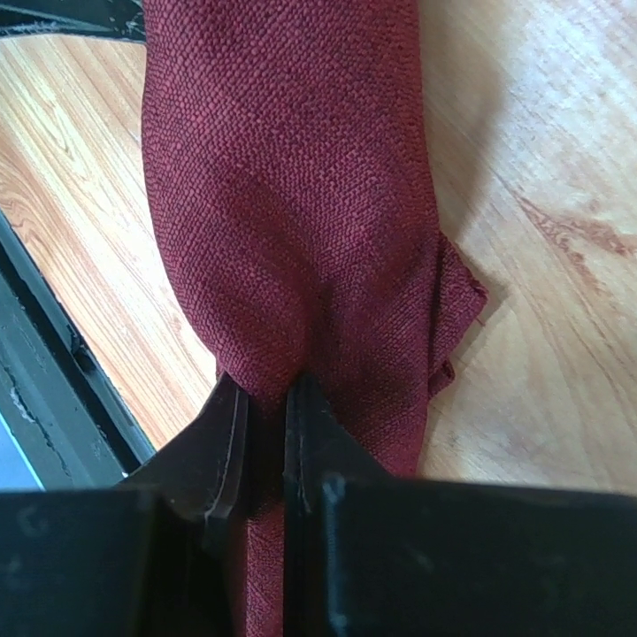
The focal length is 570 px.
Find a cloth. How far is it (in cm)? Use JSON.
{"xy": [326, 286], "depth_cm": 12.9}
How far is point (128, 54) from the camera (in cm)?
18.7
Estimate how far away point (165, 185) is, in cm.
11.9
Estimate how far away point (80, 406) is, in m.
0.306
